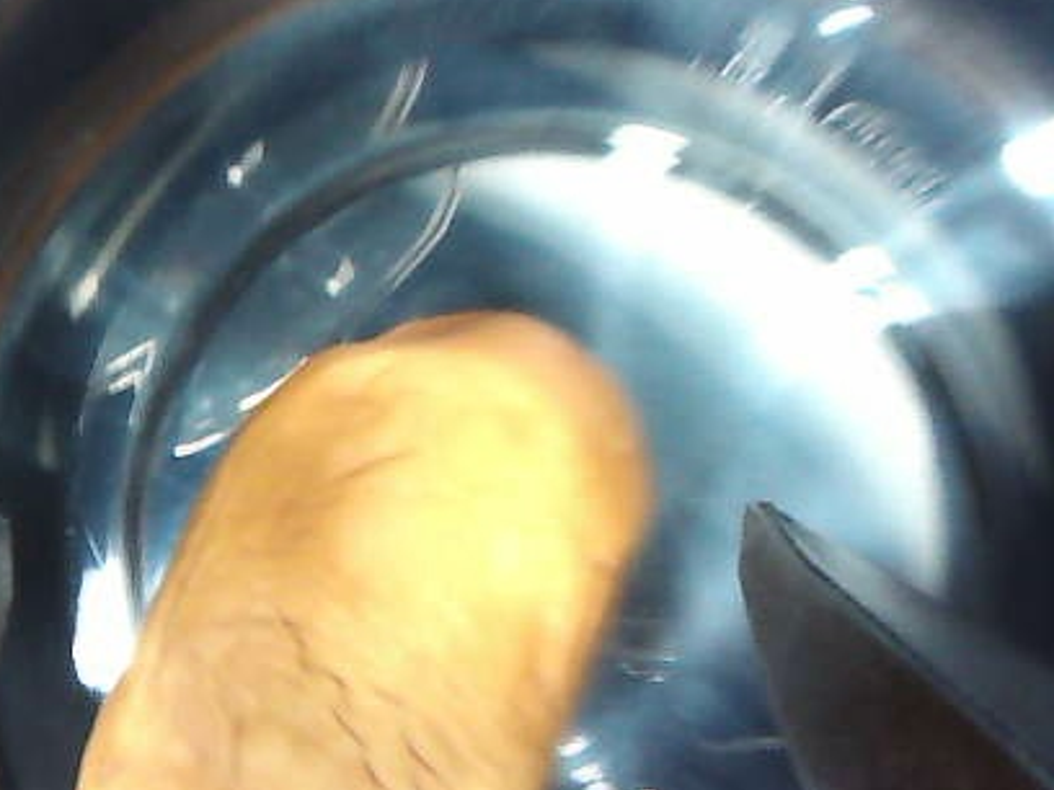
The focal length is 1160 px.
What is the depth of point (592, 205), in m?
0.20
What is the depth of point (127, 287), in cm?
19.1
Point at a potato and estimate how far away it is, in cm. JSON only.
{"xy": [344, 698], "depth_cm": 11.5}
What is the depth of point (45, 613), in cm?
18.2
